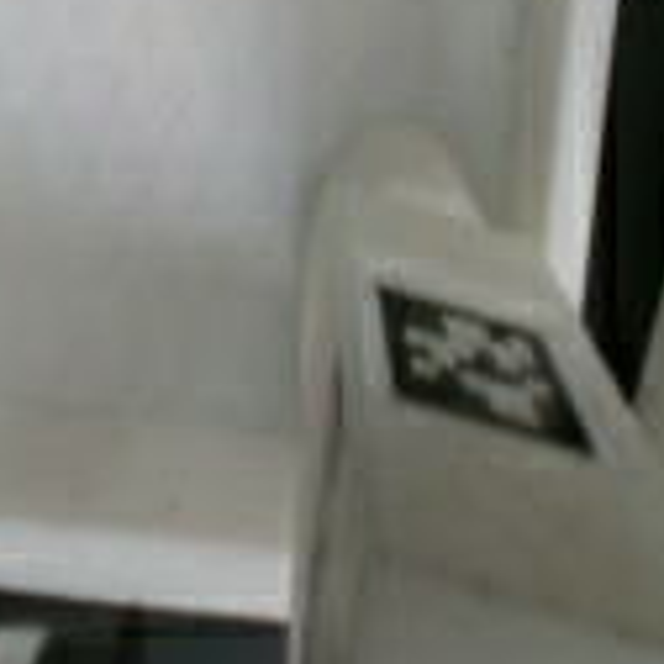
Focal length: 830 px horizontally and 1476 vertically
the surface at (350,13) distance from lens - 14.2 centimetres.
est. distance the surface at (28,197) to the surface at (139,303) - 2.1 centimetres.
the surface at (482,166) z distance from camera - 14.8 centimetres.
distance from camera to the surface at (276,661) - 16.9 centimetres.
